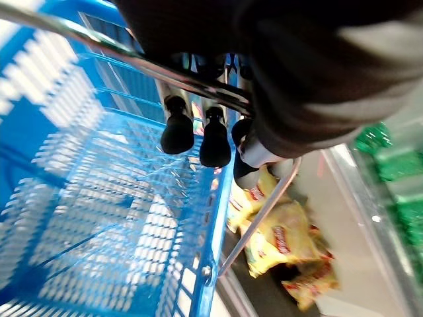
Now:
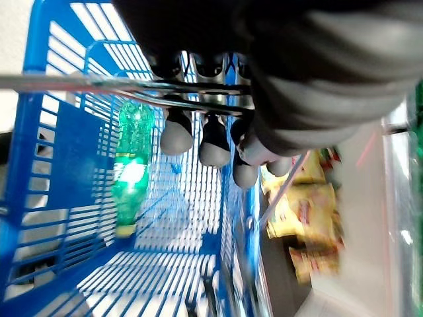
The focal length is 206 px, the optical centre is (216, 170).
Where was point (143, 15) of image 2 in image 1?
on the gripper
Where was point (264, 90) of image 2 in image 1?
on the gripper
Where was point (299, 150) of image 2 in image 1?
on the gripper
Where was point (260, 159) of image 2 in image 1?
on the gripper
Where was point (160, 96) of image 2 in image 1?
moved
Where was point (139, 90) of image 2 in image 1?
moved
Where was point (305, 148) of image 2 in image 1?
on the gripper
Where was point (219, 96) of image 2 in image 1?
moved
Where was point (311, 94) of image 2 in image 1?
moved
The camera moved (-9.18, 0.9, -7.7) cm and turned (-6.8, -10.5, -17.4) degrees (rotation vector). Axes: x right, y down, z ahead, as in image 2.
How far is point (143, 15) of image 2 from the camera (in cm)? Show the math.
Match in image 1: it moves with the camera, so can't triangulate
Depth ≈ 6.3 cm
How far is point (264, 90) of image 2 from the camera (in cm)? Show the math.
Match in image 1: it moves with the camera, so can't triangulate
Depth ≈ 6.5 cm
